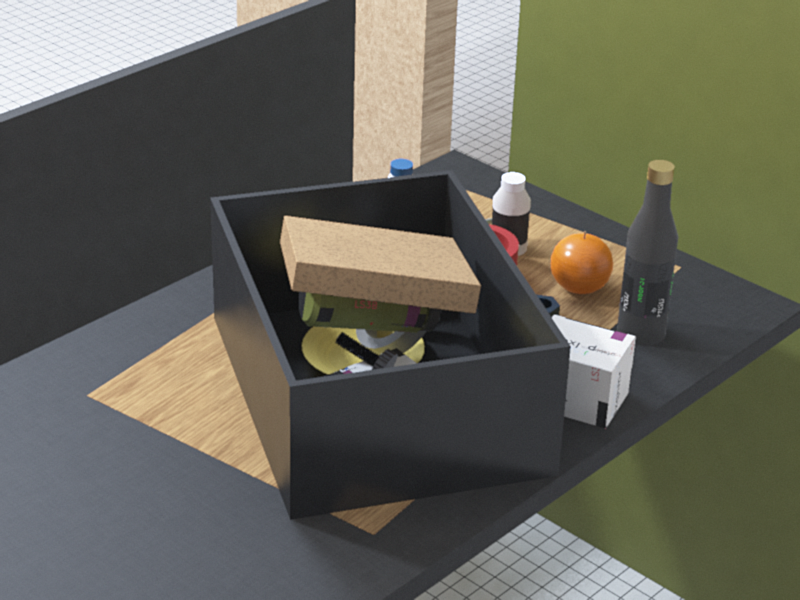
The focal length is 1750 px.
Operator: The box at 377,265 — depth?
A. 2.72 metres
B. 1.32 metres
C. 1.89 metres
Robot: C.
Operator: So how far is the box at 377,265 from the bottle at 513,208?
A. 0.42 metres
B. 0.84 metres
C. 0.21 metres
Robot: A.
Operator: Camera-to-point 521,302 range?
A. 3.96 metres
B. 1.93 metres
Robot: B.
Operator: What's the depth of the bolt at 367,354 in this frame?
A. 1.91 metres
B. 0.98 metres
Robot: A.
